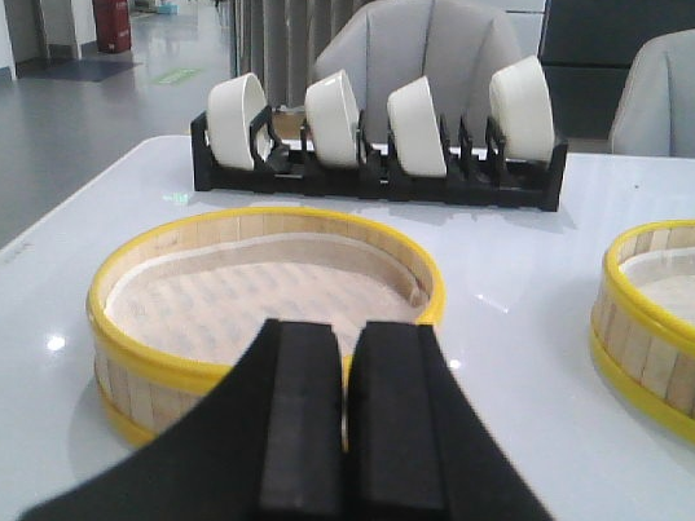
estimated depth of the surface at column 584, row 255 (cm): 59.5
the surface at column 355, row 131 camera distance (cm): 72.9
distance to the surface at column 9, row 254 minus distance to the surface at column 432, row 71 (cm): -91.3
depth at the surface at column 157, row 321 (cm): 42.0
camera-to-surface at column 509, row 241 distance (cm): 61.7
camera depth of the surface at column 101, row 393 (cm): 38.0
